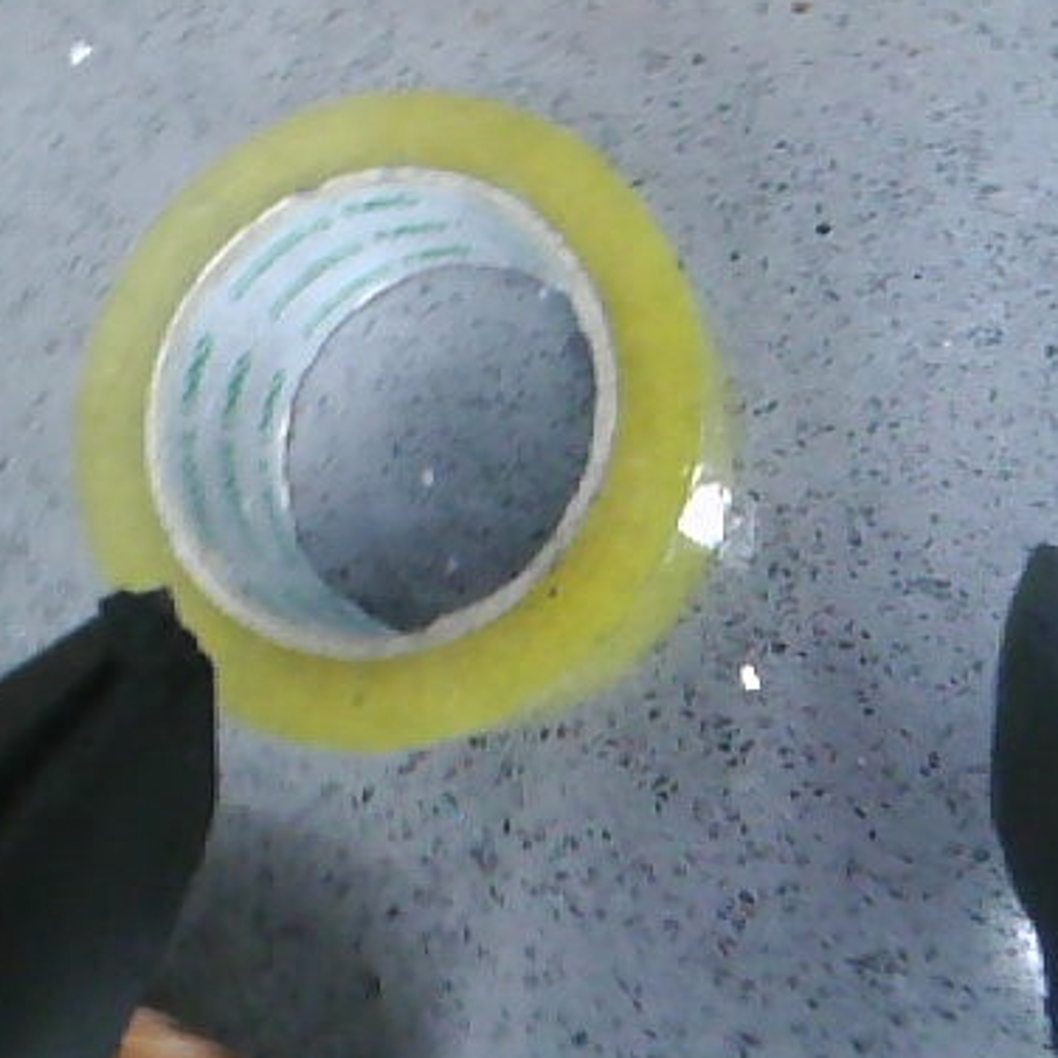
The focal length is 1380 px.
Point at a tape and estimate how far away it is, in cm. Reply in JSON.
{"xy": [367, 192], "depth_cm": 24.2}
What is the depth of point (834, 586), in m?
0.257
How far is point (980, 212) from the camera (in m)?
0.266
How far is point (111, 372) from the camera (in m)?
0.242
